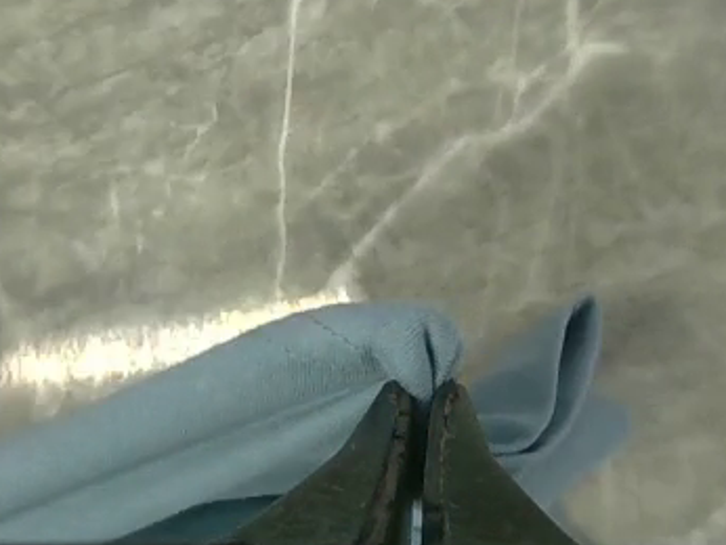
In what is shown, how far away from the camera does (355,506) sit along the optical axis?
0.088 meters

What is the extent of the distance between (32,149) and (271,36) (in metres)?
0.117

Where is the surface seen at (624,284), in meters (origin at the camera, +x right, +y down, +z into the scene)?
(0.106, 0.005, 0.325)

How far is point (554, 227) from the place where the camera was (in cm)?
33.2

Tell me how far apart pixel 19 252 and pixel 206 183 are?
0.294 feet

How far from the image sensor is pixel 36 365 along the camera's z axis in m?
0.374

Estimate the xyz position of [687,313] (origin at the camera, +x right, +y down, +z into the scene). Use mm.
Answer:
(130, 16, 319)

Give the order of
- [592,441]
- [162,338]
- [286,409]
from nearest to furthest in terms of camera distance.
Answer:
[286,409] < [592,441] < [162,338]

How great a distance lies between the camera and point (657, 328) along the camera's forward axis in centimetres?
32.1

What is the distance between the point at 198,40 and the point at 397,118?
0.094 m

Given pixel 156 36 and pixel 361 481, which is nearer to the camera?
pixel 361 481

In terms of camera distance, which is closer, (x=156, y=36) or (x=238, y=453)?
(x=238, y=453)

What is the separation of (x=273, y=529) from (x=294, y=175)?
0.281 metres

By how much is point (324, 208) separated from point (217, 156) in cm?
5.2

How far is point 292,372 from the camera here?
0.180m

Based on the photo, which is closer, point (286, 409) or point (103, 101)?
point (286, 409)

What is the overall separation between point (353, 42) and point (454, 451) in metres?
0.276

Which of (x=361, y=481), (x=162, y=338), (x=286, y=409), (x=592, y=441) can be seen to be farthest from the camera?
(x=162, y=338)

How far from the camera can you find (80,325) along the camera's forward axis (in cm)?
37.1

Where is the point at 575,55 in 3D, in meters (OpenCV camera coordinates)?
(0.088, -0.089, 0.334)

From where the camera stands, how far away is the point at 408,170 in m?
0.345

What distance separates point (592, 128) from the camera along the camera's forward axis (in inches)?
13.02

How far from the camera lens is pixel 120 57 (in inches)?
14.72
